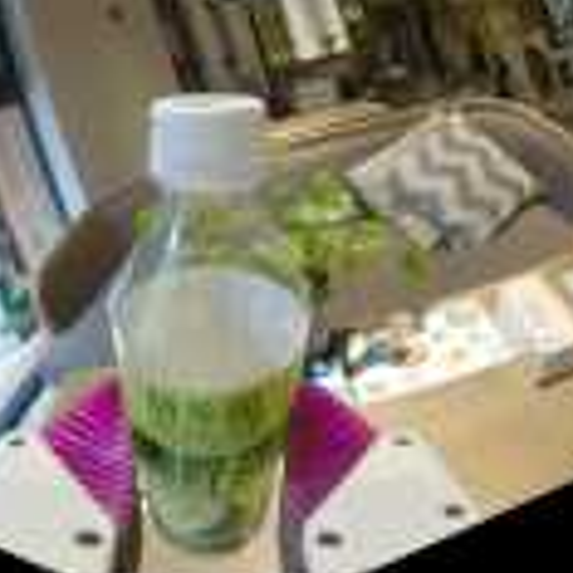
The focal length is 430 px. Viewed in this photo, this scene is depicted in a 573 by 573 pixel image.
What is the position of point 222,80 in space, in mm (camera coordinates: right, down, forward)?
(-717, -2453, 4673)

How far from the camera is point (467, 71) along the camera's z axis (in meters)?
5.462

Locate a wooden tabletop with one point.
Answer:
[570,399]

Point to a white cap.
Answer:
[208, 139]

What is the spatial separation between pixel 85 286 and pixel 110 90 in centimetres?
130.3

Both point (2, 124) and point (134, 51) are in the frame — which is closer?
point (2, 124)

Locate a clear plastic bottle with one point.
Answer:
[208, 350]

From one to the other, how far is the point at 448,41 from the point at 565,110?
145.89 inches

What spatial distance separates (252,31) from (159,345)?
22.195 feet

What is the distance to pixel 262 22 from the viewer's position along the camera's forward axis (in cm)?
563.3

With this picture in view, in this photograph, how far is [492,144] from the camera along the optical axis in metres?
1.232

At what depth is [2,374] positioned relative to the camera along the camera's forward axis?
46.14 inches

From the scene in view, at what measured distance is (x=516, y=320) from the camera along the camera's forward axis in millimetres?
480

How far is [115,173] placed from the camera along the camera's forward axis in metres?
1.997

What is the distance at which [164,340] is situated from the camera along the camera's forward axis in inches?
3.68

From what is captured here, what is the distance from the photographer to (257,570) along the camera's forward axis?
0.329m

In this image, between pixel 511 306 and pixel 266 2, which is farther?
pixel 266 2

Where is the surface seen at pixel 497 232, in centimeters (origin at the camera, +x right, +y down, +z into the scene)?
(64.5, -13.2, 117.8)

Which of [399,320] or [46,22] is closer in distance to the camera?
[399,320]

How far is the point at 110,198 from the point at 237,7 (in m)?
5.480
